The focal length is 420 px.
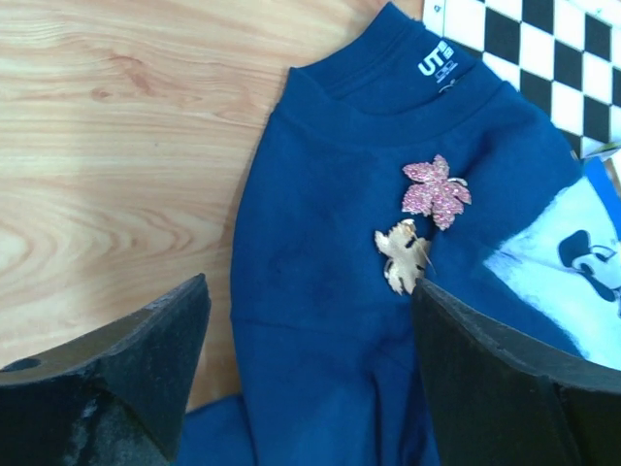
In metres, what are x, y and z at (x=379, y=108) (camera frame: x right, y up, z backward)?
(0.042, 0.074, -0.251)

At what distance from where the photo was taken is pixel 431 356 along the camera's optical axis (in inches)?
4.80

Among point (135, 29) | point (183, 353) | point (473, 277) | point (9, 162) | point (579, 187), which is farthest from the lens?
point (579, 187)

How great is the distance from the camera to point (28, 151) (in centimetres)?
19.0

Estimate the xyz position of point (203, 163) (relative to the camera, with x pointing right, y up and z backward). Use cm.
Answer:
(-5.6, 3.6, -22.1)

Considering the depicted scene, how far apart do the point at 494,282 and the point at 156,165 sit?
0.632ft

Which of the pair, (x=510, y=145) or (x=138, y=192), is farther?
(x=510, y=145)

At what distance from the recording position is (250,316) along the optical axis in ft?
0.676

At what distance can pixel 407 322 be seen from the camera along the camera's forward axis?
23.3cm

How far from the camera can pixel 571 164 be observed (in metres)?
0.268

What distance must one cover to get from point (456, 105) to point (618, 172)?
14.9 centimetres

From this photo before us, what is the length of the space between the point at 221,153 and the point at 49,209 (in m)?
0.085

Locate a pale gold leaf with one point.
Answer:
(404, 254)

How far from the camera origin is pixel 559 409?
0.061 meters

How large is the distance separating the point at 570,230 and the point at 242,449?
0.231 m

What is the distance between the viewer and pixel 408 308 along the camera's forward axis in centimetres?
23.4

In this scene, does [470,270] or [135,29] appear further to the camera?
[470,270]

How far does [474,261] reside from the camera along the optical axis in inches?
9.39
